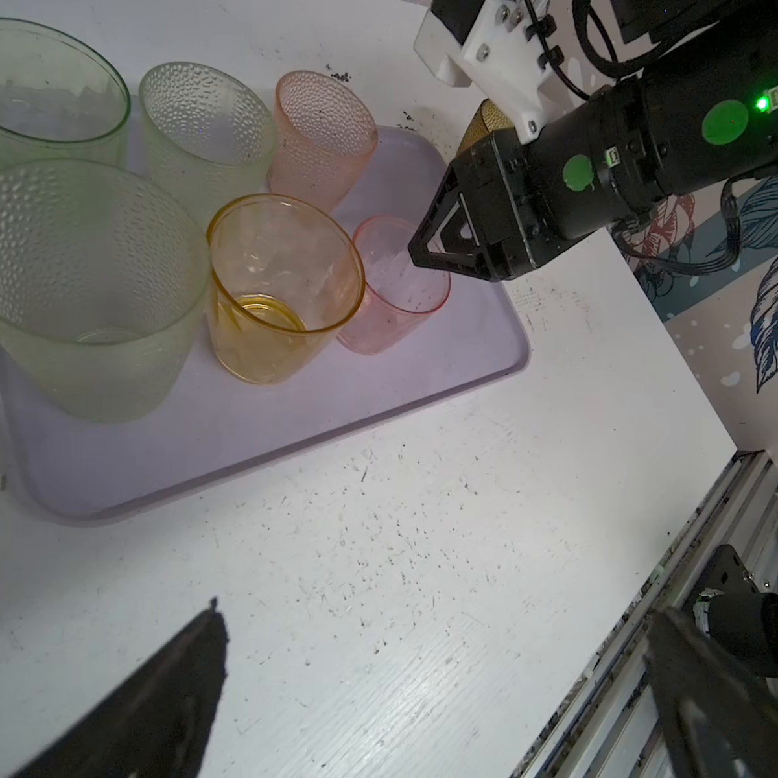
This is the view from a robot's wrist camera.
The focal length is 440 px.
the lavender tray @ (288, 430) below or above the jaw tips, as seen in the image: Above.
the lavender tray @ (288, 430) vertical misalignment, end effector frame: Down by 2.9 in.
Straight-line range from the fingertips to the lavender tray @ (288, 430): 8.8 in.
